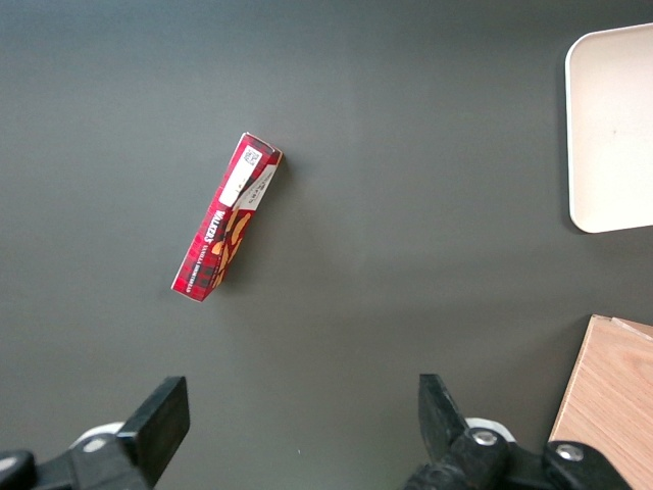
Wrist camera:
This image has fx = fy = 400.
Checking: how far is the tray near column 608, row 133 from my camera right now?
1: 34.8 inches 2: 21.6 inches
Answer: 2
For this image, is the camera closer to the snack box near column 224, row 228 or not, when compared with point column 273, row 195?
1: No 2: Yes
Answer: 2
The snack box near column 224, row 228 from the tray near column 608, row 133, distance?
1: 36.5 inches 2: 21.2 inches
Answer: 2
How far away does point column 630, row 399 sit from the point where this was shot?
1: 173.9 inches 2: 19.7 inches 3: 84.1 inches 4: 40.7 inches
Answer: 2
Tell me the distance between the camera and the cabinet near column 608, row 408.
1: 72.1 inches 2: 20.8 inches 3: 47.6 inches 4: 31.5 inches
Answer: 2
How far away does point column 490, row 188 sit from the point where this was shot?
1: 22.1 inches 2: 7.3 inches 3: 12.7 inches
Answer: 1
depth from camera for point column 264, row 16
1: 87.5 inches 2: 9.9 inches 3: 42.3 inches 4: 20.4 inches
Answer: 4
